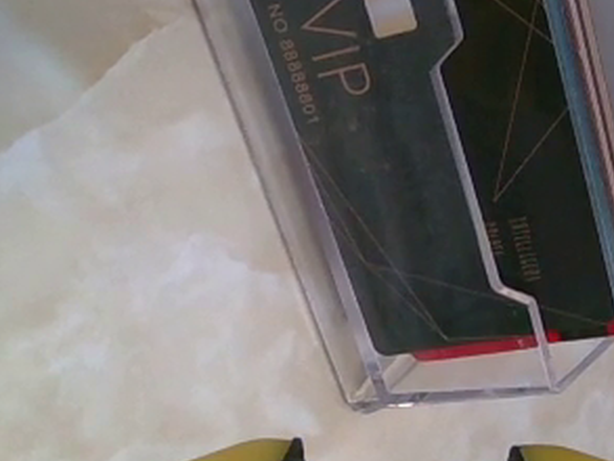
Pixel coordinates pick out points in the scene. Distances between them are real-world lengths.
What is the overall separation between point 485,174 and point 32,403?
90 millimetres

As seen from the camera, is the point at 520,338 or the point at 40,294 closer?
the point at 40,294

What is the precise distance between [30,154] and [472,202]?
0.267 ft

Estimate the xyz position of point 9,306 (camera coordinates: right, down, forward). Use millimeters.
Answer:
(-48, 12, 140)

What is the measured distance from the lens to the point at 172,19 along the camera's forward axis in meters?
0.16

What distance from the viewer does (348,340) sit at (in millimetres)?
194

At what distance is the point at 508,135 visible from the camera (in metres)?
0.15

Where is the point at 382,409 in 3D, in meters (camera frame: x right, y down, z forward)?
(0.019, 0.043, 0.203)

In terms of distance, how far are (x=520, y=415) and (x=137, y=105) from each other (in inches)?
6.09

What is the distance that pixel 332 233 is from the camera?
18.0cm

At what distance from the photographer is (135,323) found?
0.511ft

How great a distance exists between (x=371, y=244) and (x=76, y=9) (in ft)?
0.24

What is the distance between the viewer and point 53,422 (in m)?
0.15

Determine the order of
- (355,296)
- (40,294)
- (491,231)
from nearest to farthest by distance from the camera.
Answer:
(40,294) < (491,231) < (355,296)

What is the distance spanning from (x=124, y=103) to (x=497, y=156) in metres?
0.07

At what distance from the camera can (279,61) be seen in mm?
164

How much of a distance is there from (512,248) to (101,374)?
8.1 cm

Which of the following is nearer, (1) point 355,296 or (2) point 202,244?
(2) point 202,244

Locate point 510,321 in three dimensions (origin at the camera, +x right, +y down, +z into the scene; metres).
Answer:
(0.043, 0.019, 0.171)

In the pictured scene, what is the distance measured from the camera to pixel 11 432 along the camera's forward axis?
0.14m

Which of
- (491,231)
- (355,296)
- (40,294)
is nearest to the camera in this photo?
(40,294)

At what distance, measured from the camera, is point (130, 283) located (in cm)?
15.5
